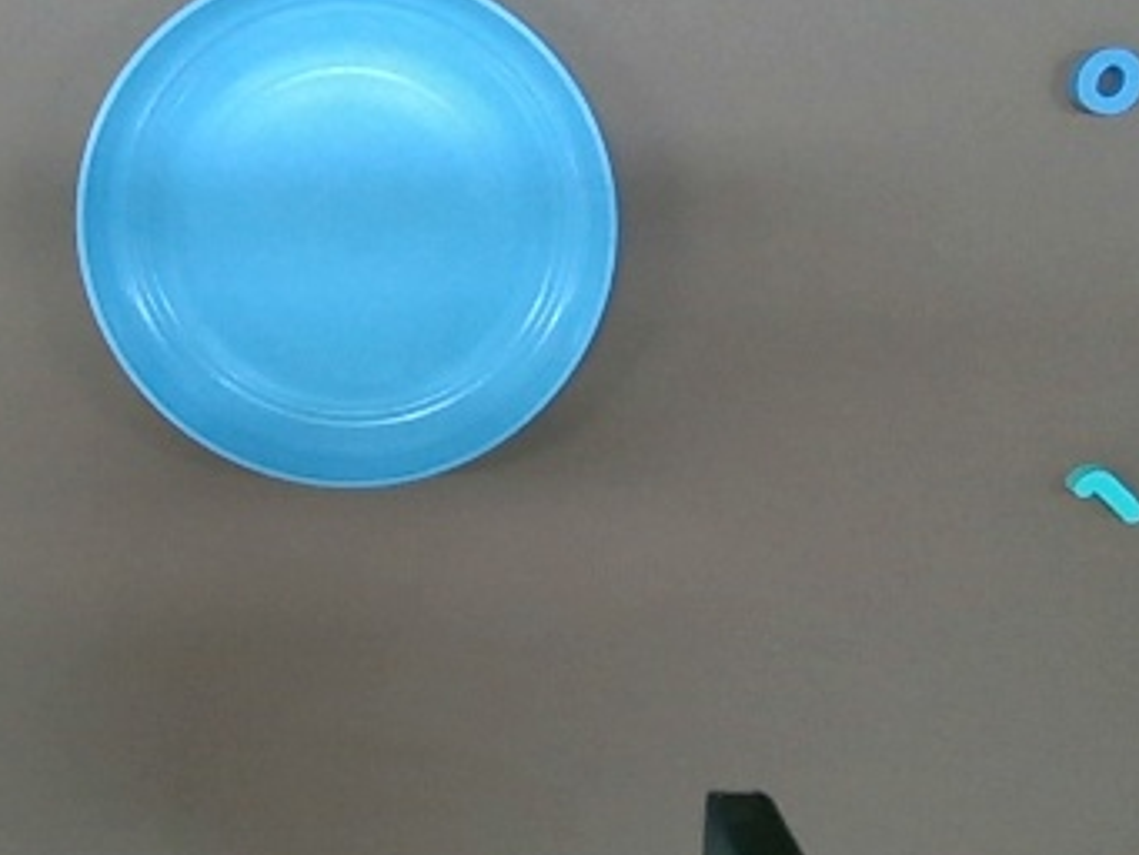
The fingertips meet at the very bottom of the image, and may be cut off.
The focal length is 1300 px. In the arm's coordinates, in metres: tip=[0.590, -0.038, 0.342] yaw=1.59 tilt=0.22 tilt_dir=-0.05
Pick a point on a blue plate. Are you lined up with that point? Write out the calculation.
Blue plate: at (349, 225)
Where the gripper would land: (391, 221)
Offset right in the picture: about -0.016 m
Offset up in the picture: about -0.002 m
Picture right, in the arm's axes = (cos(yaw), sin(yaw)) = (cos(1.59), sin(1.59)) = (-0.019, 1.000)
Picture up, in the arm's axes = (-sin(yaw), cos(yaw)) = (-1.000, -0.019)
Move = offset right * picture right + offset up * picture up = -0.016 * (-0.019, 1.000) + (-0.002) * (-1.000, -0.019) = (0.002, -0.016) m
New position = tip + move = (0.590, -0.038) + (0.002, -0.016) = (0.592, -0.054) m
Length of the move = sqrt(0.002^2 + (-0.016)^2) = 0.016 m
Lined up (within 0.02 m)? 0.016 < 0.02, so yes
